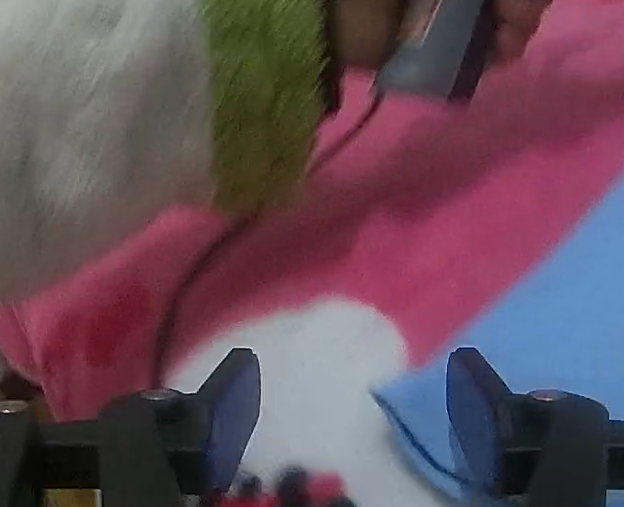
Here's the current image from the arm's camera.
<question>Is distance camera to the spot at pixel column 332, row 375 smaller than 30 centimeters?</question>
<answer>yes</answer>
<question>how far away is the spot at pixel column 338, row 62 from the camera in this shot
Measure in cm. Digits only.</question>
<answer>26.0</answer>
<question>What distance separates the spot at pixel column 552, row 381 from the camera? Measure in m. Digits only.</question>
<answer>0.182</answer>
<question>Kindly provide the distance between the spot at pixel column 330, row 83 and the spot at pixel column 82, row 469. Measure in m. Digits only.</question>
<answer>0.201</answer>
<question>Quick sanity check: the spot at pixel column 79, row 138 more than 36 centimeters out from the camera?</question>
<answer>no</answer>
